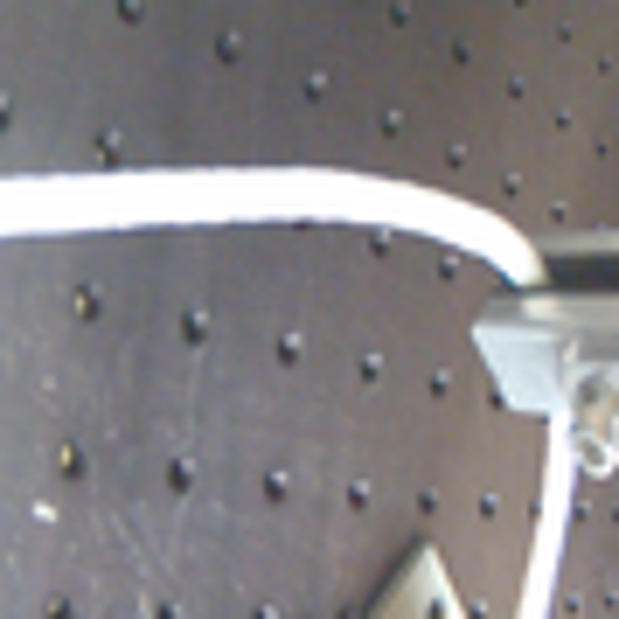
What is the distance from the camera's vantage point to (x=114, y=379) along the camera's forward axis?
0.150 m

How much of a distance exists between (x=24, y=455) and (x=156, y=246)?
1.72 inches

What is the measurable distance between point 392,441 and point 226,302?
0.183 ft

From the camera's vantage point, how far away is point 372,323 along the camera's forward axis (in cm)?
18.9

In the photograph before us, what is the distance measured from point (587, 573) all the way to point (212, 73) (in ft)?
0.598

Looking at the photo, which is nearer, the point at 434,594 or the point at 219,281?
the point at 219,281

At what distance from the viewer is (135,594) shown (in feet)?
0.494

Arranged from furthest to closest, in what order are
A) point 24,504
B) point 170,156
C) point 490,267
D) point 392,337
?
1. point 490,267
2. point 392,337
3. point 170,156
4. point 24,504

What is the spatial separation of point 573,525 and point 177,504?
0.479 feet

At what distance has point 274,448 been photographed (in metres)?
0.171

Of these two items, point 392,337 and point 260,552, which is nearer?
point 260,552

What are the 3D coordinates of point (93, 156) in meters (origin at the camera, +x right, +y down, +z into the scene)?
(-0.045, -0.024, 0.148)

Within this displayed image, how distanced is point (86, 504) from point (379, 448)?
0.078 metres

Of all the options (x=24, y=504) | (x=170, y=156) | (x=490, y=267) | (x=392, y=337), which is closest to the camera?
(x=24, y=504)

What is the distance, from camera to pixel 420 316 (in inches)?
7.81

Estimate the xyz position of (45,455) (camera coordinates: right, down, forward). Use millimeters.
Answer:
(-54, 22, 141)

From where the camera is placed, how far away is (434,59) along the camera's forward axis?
20.4 centimetres

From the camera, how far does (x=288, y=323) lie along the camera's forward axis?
0.174 metres

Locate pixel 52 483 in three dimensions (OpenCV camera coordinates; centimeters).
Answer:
(-5.3, 2.6, 14.2)

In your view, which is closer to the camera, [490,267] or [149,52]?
[149,52]

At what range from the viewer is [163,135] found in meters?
0.157

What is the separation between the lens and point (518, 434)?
22.0 centimetres
